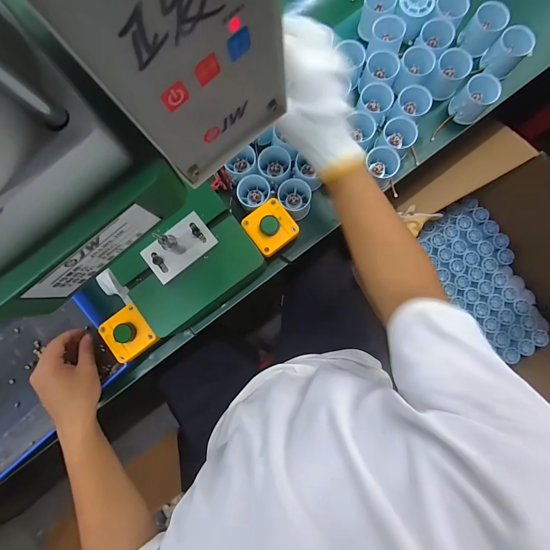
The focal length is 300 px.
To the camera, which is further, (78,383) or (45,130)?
(78,383)

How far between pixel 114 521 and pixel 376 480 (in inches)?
15.76

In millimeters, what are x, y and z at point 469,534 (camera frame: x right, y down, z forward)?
(101, 135, 157)

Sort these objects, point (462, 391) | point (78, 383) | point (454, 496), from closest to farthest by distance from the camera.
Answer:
point (454, 496) < point (462, 391) < point (78, 383)

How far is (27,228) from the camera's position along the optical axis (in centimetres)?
14.1

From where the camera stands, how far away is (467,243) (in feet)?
3.605

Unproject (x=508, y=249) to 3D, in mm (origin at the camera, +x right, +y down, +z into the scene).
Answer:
(851, -91, 1097)

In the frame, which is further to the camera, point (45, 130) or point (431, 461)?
point (431, 461)

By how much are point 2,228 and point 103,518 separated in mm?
453

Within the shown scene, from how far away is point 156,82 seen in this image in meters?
0.124

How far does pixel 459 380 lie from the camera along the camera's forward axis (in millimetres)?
238

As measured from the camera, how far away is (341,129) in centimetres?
35.0

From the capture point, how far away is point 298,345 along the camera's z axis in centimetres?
68.2

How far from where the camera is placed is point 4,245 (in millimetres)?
140

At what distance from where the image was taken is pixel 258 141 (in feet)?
1.680

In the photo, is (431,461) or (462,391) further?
(462,391)

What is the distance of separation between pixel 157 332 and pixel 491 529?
15.91 inches

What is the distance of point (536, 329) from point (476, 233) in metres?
0.391

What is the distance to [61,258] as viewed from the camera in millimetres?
153

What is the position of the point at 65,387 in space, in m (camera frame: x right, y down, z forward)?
(-0.292, 0.157, 0.417)

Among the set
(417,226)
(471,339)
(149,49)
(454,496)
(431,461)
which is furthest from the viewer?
(417,226)

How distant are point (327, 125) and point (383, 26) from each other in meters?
0.301

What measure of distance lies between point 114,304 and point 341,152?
1.409 ft
